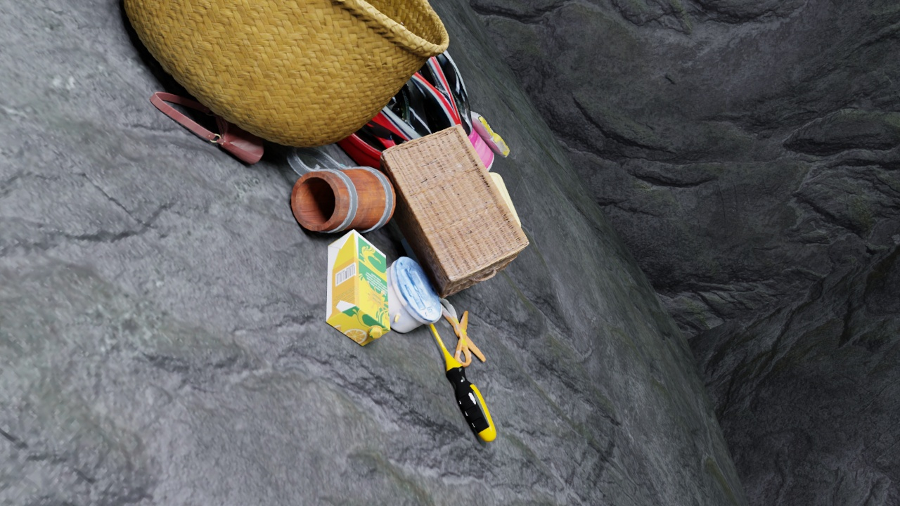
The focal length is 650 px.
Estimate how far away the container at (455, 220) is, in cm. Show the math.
Edge pixels: (416, 138), (487, 280)
Physical span across the view: about 20.6 cm
Apparent span = sqrt((487 - 416)^2 + (280 - 138)^2) = 159 px
Depth = focal length * physical span / apparent span = 650 * 20.6 / 159 = 84.2 cm
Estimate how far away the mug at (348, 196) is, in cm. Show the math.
Edge pixels: (291, 196), (395, 196)
Physical span across the view: about 12.3 cm
Apparent span = 395 - 291 = 104 px
Depth = focal length * physical span / apparent span = 650 * 12.3 / 104 = 76.9 cm
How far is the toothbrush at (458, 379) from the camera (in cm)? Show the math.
Edge pixels: (432, 323), (491, 441)
Physical span across the view: about 17.3 cm
Apparent span = sqrt((491 - 432)^2 + (441 - 323)^2) = 132 px
Depth = focal length * physical span / apparent span = 650 * 17.3 / 132 = 85.2 cm
